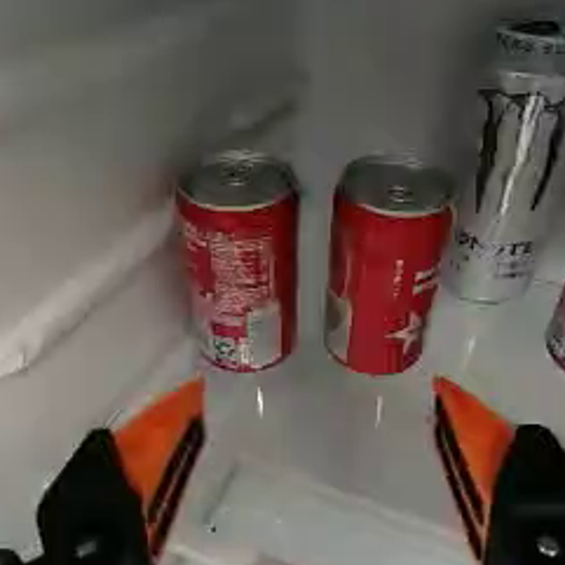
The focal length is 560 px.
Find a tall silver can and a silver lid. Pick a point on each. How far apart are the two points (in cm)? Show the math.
Tall silver can: at (533, 92), depth ≈ 26.7 cm
Silver lid: at (397, 186), depth ≈ 25.4 cm
Offset in the image plane ≈ 8.2 cm
Depth offset = 26.7 - 25.4 = 1.3 cm
Straight-line distance = sqrt(offset in the image plane^2 + depth offset^2) = sqrt(8.2^2 + 1.3^2) = 8.3 cm
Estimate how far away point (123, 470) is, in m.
0.139
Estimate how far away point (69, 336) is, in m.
0.234
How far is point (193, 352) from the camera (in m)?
0.326
